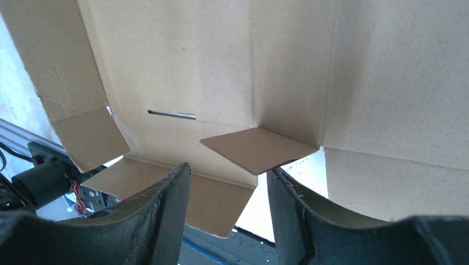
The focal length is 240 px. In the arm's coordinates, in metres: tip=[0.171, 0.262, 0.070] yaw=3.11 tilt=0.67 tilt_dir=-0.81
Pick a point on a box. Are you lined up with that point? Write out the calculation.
Box: at (297, 75)
Going straight down, the gripper lands at: (258, 139)
Error right in the picture ≈ 0.021 m
Error up in the picture ≈ 0.049 m
Picture right, in the arm's axes = (cos(yaw), sin(yaw)) = (cos(3.11), sin(3.11)) = (-1.000, 0.032)
Picture up, in the arm's axes = (-sin(yaw), cos(yaw)) = (-0.032, -1.000)
Move = error right × picture right + error up × picture up = 0.021 × (-1.000, 0.032) + 0.049 × (-0.032, -1.000) = (-0.023, -0.048) m
New position = tip + move = (0.171, 0.262) + (-0.023, -0.048) = (0.148, 0.214) m
Distance to move = √((-0.023)² + (-0.048)²) = 0.053 m
Lined up (within 0.02 m)? 0.053 ≥ 0.02, so no
